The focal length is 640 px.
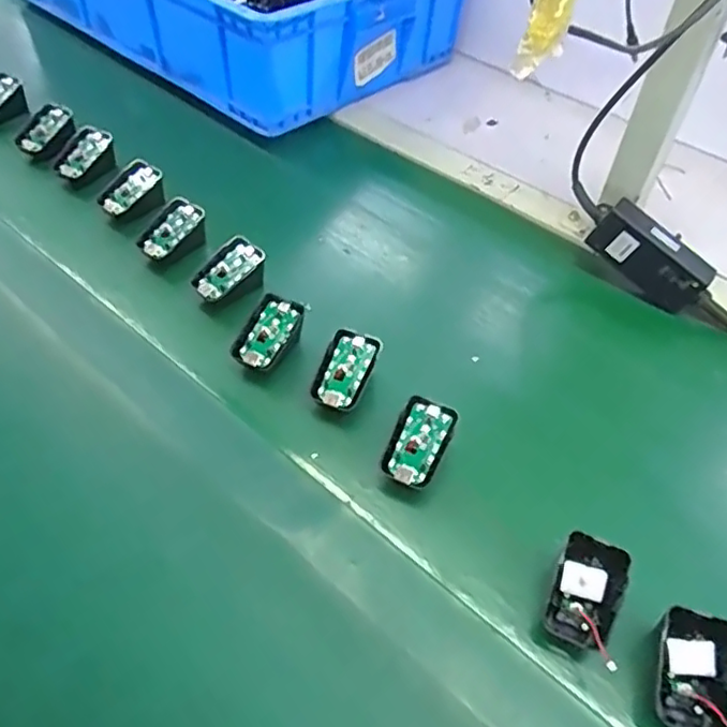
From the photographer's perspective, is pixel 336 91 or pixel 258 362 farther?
pixel 336 91

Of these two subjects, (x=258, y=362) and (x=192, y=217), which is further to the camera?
(x=192, y=217)

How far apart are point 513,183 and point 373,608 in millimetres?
538

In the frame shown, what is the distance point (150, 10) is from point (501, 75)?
49.9 cm

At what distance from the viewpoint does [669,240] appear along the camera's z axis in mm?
608

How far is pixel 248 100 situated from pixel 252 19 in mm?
98

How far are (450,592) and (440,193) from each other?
0.535 m

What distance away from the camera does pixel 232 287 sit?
602 mm

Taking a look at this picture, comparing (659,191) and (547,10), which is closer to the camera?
(547,10)

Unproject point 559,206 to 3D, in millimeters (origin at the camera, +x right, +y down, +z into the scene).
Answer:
(225, -181, 735)

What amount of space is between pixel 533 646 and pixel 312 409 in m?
0.251

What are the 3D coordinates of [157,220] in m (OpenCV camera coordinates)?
(-0.213, -0.148, 0.660)

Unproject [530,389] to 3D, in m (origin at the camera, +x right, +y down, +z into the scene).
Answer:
(0.186, 0.029, 0.712)

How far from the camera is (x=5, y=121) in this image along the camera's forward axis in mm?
816

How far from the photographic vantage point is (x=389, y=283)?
661mm

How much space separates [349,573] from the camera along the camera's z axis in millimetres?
443

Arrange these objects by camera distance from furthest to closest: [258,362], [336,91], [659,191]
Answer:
[336,91] → [659,191] → [258,362]

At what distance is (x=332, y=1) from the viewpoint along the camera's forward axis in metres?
0.753

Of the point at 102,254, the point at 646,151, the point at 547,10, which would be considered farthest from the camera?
the point at 102,254

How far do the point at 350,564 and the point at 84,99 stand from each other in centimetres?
114.9

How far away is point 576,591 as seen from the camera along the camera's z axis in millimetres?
432

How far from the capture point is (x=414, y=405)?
1.651 ft

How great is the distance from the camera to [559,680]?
1.348 feet
